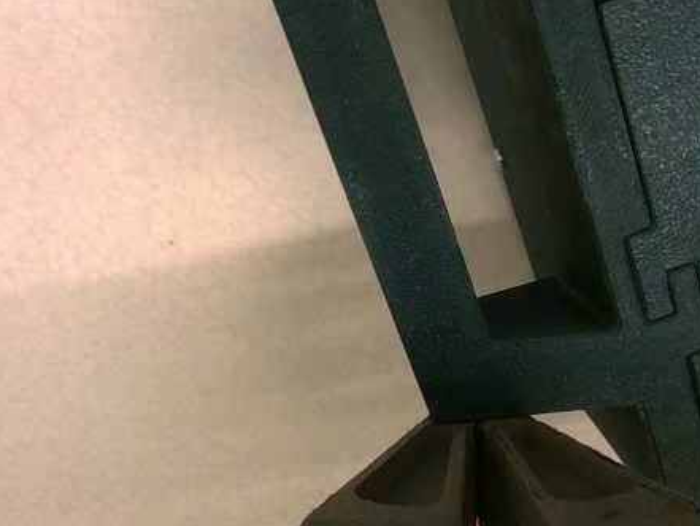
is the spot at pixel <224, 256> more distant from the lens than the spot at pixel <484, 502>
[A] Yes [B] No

A

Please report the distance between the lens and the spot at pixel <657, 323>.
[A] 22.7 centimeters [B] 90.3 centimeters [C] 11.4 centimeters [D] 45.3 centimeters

C

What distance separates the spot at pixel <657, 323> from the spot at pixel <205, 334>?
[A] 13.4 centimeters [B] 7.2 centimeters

A

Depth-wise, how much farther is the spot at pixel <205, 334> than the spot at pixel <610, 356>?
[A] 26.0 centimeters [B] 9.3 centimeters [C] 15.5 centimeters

B

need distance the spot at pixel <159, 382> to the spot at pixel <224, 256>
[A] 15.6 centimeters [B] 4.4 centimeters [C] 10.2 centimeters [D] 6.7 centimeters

B

